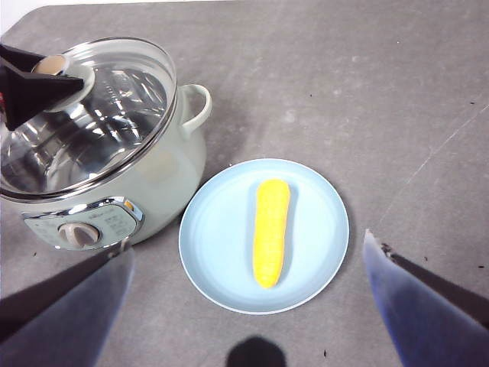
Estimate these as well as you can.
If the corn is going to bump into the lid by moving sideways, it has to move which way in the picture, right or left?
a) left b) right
a

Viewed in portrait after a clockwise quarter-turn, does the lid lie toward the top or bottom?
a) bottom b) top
b

